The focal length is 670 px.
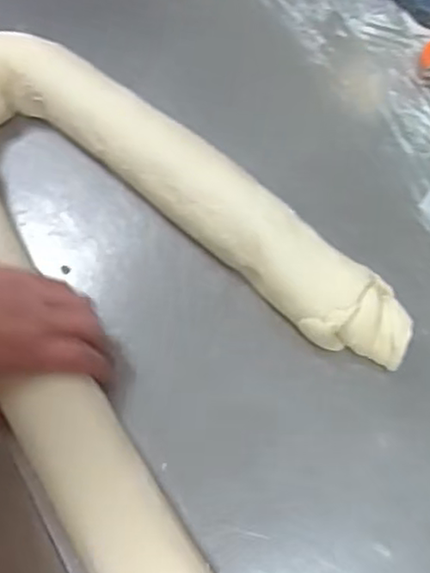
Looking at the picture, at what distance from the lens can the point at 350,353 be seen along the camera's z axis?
0.51m

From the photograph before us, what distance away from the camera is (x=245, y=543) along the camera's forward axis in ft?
1.50

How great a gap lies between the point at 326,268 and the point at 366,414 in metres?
0.11

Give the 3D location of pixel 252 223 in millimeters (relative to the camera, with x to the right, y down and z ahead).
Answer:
(28, -46, 488)

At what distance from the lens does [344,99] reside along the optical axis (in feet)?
1.99

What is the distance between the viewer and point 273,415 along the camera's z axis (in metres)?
0.50

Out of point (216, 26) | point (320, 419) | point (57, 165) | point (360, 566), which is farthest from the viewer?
point (216, 26)

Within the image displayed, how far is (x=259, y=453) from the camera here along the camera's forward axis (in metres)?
0.48

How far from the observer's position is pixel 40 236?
54.3 centimetres

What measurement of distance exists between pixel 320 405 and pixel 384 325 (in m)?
0.08

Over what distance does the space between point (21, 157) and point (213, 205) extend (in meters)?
0.18

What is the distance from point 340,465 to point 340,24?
413 mm

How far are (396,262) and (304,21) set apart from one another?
10.26 inches

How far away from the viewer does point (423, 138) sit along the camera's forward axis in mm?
585

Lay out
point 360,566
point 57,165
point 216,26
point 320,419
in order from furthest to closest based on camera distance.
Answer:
point 216,26 → point 57,165 → point 320,419 → point 360,566

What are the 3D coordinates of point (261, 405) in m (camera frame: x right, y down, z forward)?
(0.035, 0.088, 0.499)

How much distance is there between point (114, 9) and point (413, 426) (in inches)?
18.47

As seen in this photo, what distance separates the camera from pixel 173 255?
53.6 cm

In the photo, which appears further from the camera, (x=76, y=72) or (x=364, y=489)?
(x=76, y=72)

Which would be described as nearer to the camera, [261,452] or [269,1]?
[261,452]

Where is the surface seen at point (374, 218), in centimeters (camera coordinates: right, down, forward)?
(13.3, -5.7, 55.4)

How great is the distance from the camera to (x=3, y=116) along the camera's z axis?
57.9cm
